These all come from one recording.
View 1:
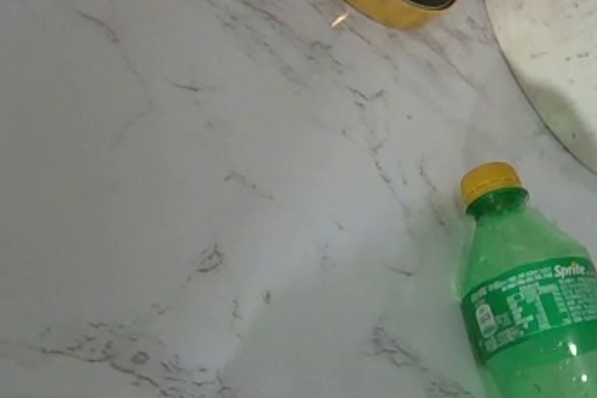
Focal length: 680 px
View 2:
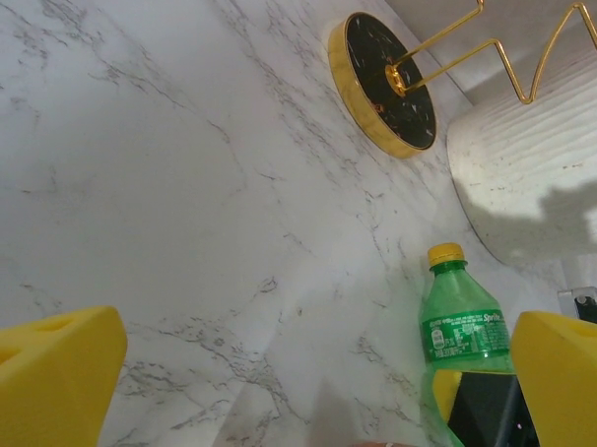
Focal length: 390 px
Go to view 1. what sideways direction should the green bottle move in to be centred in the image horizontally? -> left
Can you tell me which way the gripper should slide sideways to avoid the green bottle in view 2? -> left
